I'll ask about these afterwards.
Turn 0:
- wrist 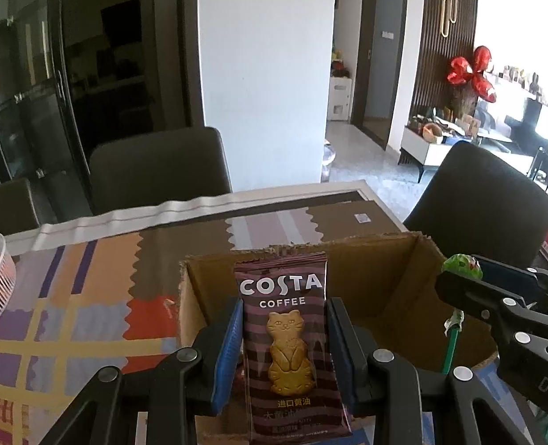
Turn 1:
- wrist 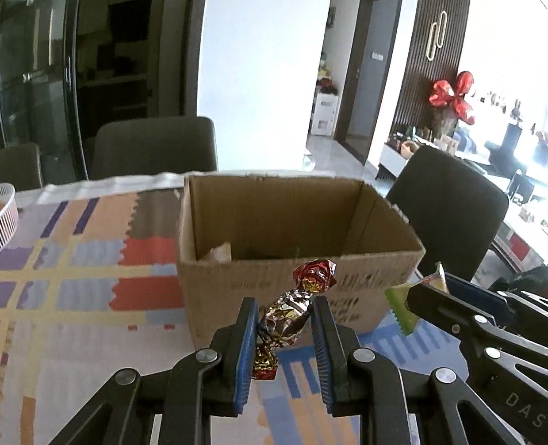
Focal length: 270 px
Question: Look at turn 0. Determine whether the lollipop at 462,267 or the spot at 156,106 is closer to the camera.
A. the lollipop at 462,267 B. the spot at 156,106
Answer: A

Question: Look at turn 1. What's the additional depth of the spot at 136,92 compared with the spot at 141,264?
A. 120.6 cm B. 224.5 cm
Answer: B

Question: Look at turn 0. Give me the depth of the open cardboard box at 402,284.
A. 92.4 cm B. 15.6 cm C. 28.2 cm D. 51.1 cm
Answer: C

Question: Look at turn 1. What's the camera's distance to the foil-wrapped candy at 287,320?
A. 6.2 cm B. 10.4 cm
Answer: B

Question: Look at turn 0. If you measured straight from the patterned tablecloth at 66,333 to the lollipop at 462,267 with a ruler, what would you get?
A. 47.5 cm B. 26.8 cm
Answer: A

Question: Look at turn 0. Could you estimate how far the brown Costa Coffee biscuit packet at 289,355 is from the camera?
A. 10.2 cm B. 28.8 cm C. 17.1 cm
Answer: A

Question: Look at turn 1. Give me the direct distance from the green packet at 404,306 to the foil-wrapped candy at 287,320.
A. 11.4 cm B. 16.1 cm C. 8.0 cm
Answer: C

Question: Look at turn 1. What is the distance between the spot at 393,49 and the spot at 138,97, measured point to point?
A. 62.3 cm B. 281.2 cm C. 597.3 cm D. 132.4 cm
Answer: B

